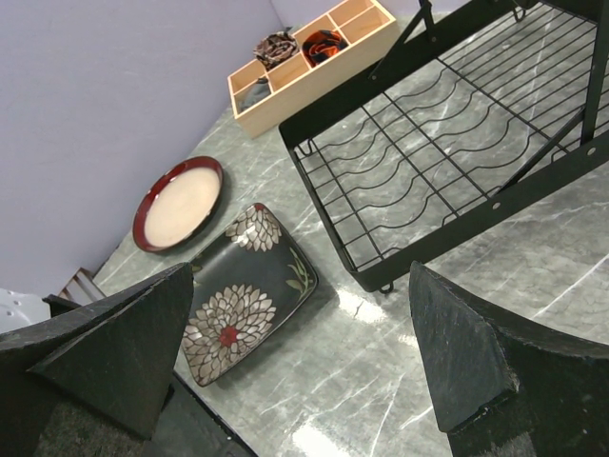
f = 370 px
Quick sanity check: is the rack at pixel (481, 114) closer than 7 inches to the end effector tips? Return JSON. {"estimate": false}
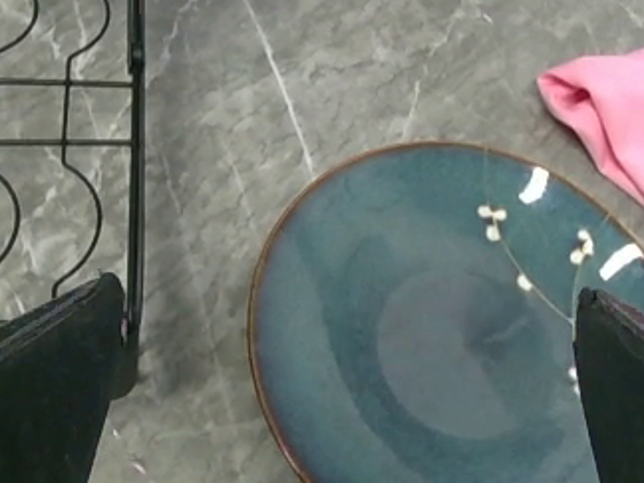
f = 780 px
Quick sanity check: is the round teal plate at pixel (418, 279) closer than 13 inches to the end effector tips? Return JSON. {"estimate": true}
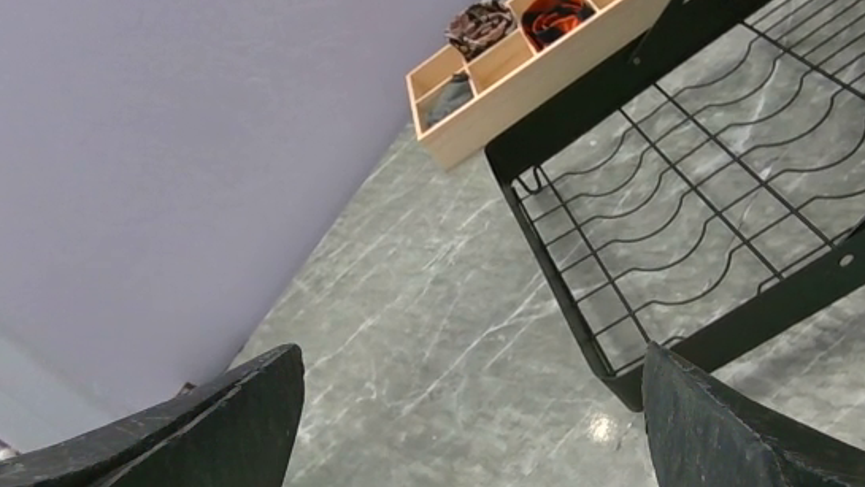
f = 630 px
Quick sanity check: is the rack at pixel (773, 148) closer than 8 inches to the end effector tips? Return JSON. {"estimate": false}
